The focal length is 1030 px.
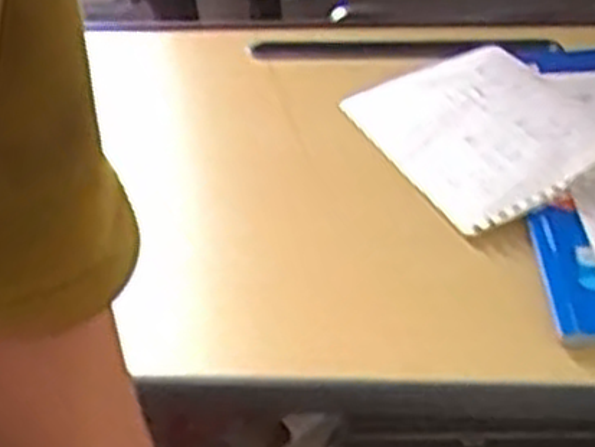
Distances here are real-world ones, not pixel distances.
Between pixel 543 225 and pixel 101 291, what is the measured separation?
27.5 centimetres

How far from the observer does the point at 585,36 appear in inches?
29.29

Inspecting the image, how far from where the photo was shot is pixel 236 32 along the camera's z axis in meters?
0.779

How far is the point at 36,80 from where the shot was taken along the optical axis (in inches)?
12.19

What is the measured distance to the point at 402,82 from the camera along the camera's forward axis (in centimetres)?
68.1

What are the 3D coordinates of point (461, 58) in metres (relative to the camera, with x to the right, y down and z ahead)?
(0.113, -0.114, 0.705)

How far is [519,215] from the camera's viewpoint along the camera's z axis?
558 millimetres

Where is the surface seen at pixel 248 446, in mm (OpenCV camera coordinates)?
(-29, 133, 622)

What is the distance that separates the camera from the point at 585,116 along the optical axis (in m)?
0.614

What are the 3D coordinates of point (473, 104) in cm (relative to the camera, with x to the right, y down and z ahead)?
(11.0, -7.5, 64.3)

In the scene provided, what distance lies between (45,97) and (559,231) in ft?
1.034

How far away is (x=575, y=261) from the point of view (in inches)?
20.42

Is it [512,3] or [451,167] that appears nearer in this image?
[451,167]

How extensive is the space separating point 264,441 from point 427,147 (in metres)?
0.198

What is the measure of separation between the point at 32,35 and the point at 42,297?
8.8cm

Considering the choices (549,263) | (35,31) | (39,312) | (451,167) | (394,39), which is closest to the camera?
(35,31)

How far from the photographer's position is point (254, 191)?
28.22 inches

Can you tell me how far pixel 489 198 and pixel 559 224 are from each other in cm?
4.3

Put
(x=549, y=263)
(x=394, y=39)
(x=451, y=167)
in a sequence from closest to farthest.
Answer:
(x=549, y=263), (x=451, y=167), (x=394, y=39)

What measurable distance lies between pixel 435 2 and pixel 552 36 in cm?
50.4

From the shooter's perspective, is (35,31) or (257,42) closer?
(35,31)

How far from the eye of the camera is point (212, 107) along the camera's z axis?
2.509 ft
